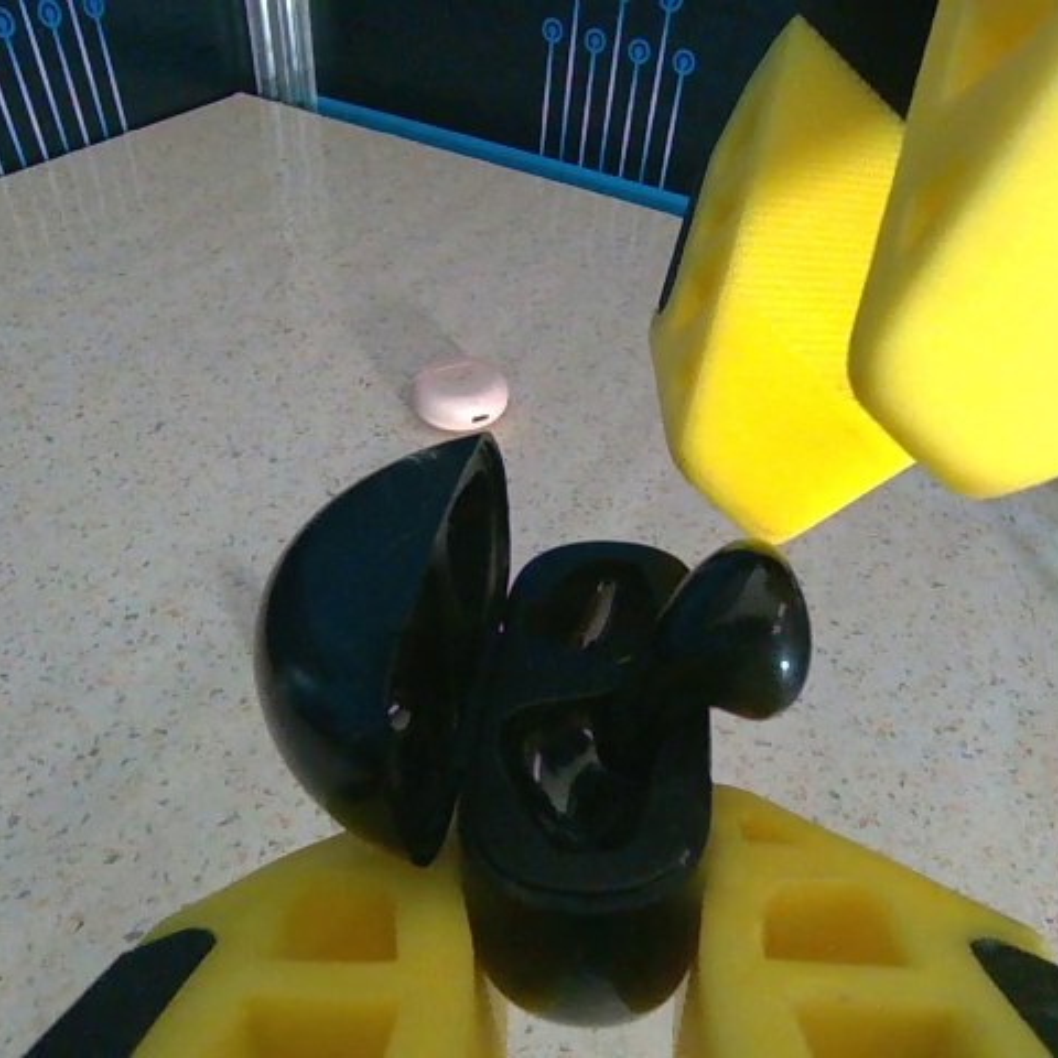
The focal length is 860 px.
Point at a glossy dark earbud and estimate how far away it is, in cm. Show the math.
Position in the image: (732, 640)
Endpoints: (653, 636), (786, 707)
Apparent span = √((786 - 653)² + (707 - 636)²) = 151 px
True span ≈ 1.2 cm
Depth = focal length × true span / apparent span = 860 × 1.2 / 151 = 6.8 cm
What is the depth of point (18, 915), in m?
0.24
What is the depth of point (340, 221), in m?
0.58
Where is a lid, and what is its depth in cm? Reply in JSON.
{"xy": [384, 600], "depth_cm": 6.5}
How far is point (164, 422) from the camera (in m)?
0.41
